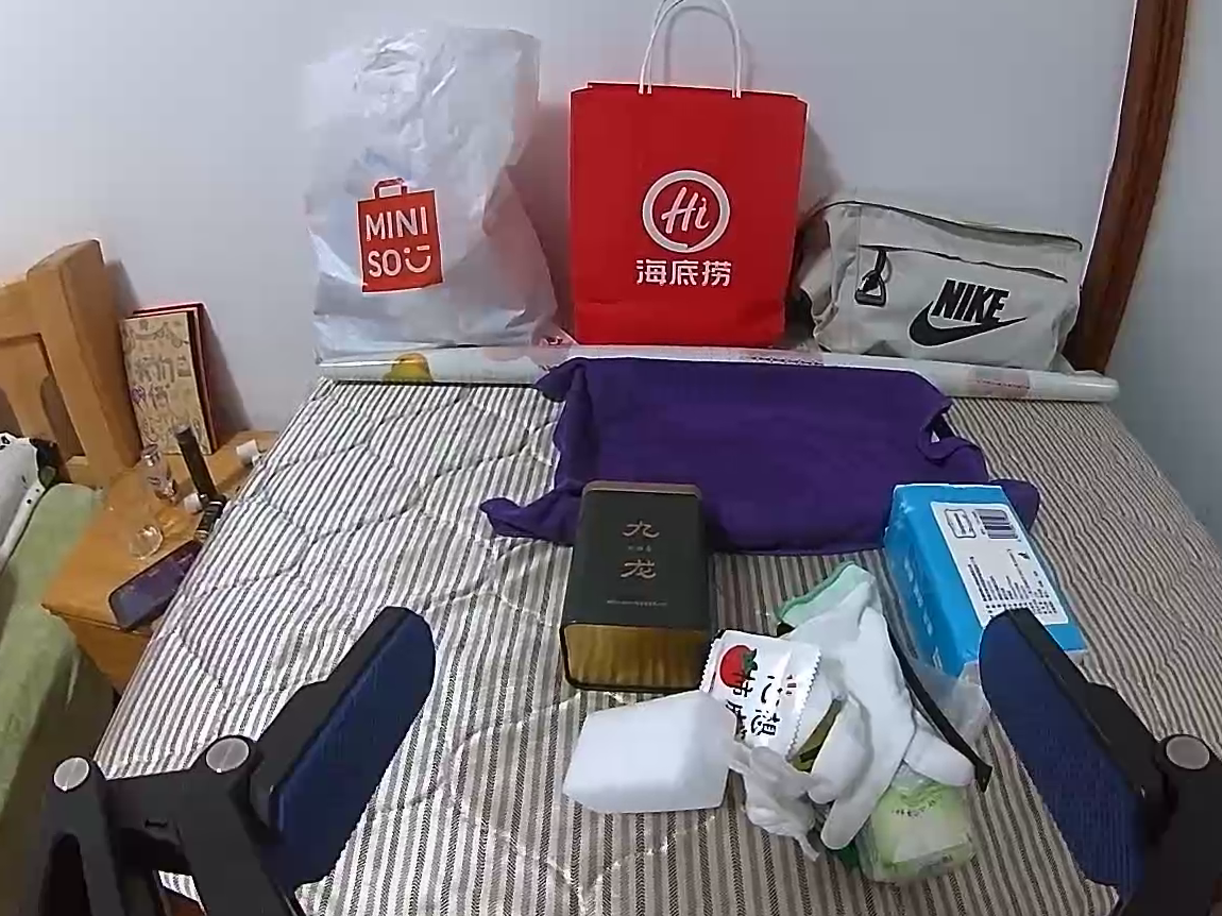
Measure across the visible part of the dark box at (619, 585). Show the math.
Physical size ≈ 7.7 cm
Edges: (567, 583), (707, 590)
Apparent size = √((707 - 567)² + (590 - 583)²) = 140 px
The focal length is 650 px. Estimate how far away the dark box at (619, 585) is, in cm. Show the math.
Distance = focal length × physical size / apparent size = 650 × 7.7 / 140 = 35.8 cm
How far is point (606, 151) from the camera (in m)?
0.58
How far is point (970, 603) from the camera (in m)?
0.35
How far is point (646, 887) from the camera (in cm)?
25.8
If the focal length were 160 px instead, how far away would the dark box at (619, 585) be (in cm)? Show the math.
Distance = focal length × physical size / apparent size = 160 × 7.7 / 140 = 8.8 cm
